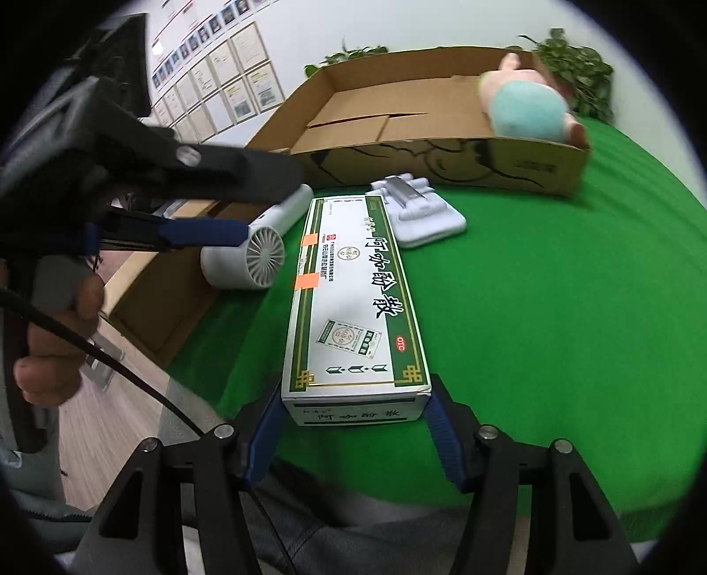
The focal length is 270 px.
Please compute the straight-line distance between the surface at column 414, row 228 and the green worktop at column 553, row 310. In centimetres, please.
~11.9 centimetres.
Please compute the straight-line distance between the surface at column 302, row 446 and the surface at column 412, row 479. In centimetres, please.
~5.9 centimetres.
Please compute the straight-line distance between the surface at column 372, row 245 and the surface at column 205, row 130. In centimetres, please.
~208.1 centimetres.
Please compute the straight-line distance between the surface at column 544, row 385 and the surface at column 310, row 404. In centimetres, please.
~12.1 centimetres.
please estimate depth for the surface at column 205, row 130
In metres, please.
~1.442 metres.
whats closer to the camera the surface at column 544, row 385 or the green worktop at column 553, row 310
The surface at column 544, row 385.
